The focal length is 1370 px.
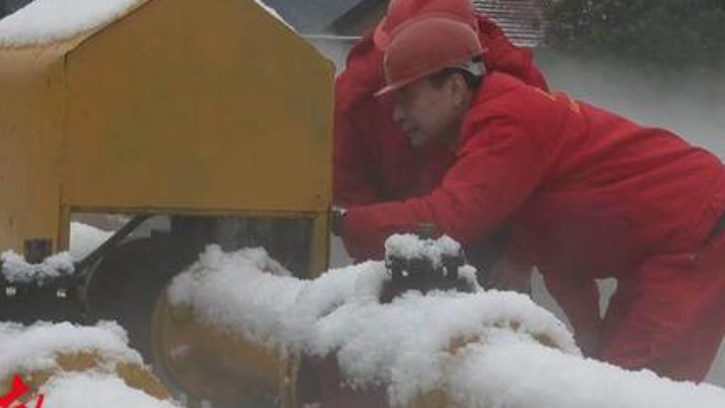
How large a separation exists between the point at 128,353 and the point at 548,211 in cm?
139

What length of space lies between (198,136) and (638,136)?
114 cm

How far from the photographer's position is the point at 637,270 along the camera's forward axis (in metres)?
3.07

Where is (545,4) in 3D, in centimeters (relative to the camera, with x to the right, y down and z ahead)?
(297, -325, 2228)

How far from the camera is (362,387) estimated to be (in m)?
1.91

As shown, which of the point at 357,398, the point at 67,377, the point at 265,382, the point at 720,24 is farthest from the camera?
the point at 720,24

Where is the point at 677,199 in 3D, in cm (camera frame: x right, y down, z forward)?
(70, -1, 303)

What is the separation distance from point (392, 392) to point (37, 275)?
0.52 metres

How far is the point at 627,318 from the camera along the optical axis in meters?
3.08

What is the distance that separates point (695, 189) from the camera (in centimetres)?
305

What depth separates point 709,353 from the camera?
122 inches

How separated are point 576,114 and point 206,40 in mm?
966

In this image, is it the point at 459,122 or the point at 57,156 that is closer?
the point at 57,156

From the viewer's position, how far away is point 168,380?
2.54 m

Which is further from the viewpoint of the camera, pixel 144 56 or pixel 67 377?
pixel 144 56

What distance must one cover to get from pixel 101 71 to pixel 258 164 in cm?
35

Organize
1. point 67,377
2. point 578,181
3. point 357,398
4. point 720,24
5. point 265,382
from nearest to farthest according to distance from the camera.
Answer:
point 67,377 → point 357,398 → point 265,382 → point 578,181 → point 720,24

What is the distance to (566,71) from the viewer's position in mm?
21505

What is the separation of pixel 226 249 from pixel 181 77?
47 centimetres

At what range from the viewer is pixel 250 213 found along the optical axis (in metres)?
2.48

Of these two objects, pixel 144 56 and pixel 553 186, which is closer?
pixel 144 56

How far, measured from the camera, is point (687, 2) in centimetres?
2012

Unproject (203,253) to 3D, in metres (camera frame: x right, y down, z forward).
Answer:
(-0.30, 0.09, 2.59)
